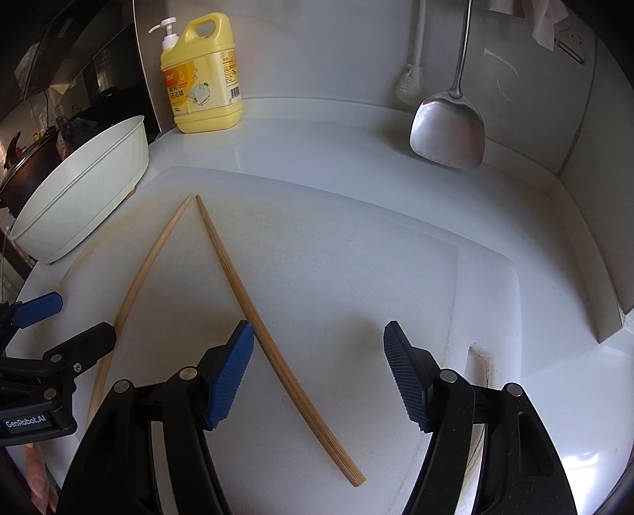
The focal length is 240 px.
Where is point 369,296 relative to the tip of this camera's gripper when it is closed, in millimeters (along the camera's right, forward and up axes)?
(28, 8, 21)

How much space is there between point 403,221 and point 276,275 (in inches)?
4.02

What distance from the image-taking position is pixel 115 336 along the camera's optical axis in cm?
11.4

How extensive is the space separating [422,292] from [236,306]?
4.34 inches

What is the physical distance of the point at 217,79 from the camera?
0.258m

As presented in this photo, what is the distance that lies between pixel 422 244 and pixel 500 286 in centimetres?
6.9

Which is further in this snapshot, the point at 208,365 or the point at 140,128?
the point at 140,128

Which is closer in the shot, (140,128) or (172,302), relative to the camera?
(172,302)

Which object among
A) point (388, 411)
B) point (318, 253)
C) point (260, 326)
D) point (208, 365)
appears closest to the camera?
point (208, 365)

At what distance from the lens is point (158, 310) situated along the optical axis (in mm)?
130

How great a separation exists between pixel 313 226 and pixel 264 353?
93 millimetres

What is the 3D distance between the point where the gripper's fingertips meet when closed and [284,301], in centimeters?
2.8

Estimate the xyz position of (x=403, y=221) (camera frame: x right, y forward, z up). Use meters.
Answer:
(0.065, 0.175, 0.038)

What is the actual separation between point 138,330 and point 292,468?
0.121 metres

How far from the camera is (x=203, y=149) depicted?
291 mm

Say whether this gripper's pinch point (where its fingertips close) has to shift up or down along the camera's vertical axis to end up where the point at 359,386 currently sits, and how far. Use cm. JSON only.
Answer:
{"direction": "down", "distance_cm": 1.9}

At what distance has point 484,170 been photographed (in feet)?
0.846

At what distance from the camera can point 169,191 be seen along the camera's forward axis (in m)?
0.211

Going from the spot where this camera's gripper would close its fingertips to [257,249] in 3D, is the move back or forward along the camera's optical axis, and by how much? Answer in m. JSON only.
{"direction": "forward", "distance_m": 0.029}

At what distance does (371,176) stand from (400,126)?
0.146 metres

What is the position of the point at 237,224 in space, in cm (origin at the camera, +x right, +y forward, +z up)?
(-6.0, 17.3, 3.5)

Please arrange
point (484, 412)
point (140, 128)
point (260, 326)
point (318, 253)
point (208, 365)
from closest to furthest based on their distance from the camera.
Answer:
point (484, 412) → point (208, 365) → point (260, 326) → point (318, 253) → point (140, 128)

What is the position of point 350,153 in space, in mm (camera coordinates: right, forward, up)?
(38, 261, 137)

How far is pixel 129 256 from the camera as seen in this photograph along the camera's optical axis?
15.9 cm

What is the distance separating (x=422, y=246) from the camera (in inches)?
6.32

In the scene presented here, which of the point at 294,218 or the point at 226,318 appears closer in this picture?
the point at 226,318

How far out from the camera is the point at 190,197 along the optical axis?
200 mm
